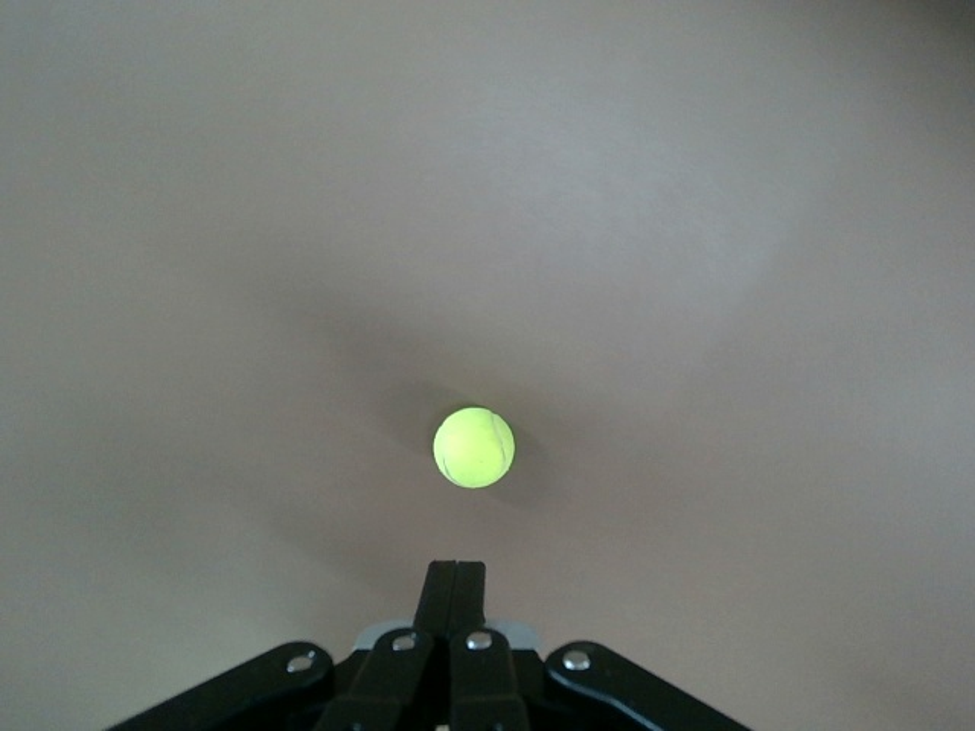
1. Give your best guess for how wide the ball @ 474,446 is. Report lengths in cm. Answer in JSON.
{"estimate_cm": 6.9}
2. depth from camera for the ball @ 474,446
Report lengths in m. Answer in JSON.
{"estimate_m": 0.485}
